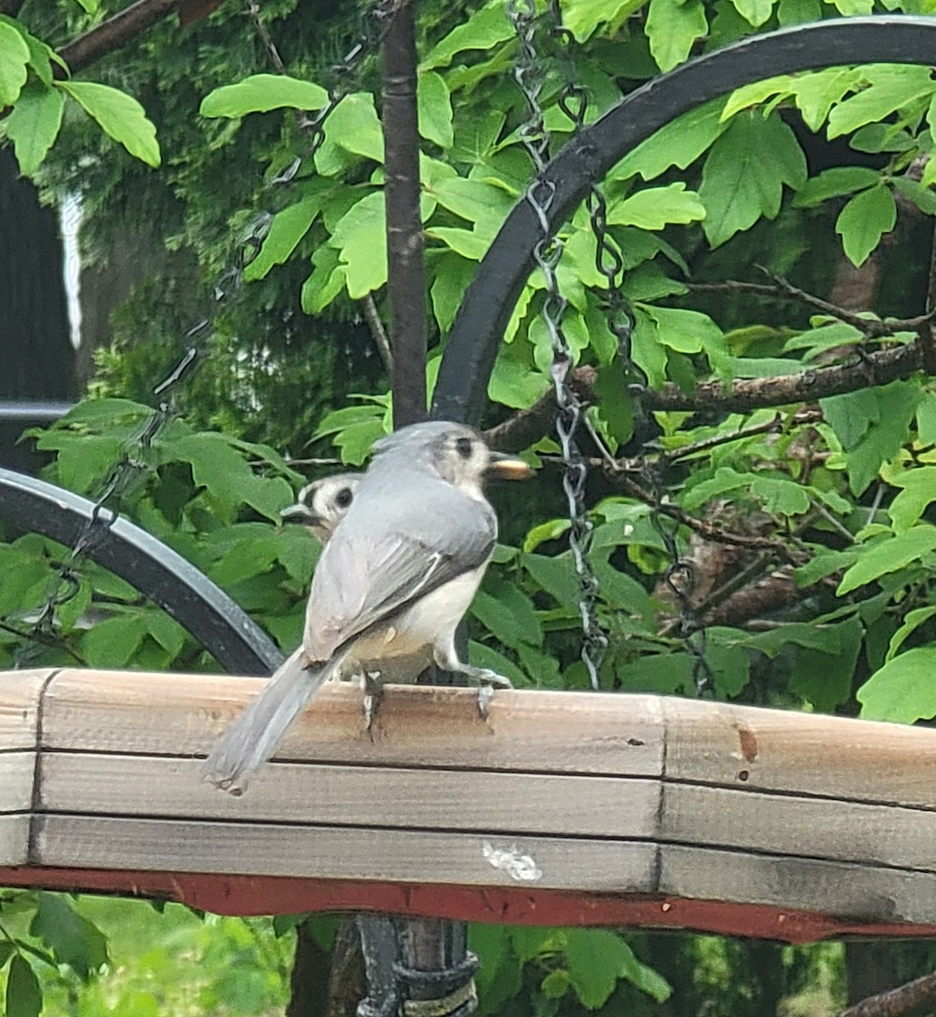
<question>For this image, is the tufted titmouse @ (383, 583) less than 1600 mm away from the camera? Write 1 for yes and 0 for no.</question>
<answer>1</answer>
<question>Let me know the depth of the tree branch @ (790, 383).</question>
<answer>Approximately 1112 mm.</answer>
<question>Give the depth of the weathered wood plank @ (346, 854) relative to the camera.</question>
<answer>Approximately 686 mm.</answer>
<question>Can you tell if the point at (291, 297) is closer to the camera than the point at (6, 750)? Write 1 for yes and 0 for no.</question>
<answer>0</answer>
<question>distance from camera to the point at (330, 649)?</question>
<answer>Approximately 711 mm.</answer>
